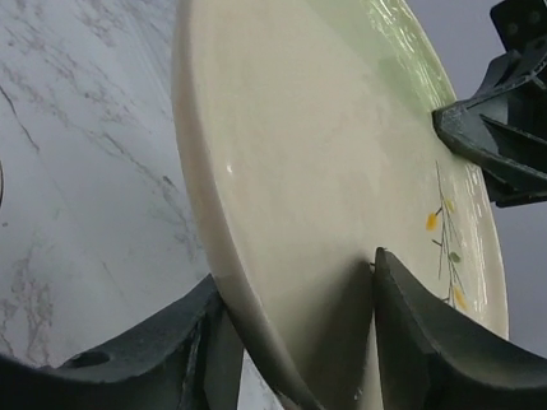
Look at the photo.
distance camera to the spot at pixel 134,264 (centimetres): 41.0
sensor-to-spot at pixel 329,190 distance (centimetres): 15.1
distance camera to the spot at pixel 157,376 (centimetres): 6.5
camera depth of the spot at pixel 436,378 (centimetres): 6.4
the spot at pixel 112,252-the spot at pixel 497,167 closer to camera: spot at pixel 497,167
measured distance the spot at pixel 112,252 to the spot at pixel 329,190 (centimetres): 29.2
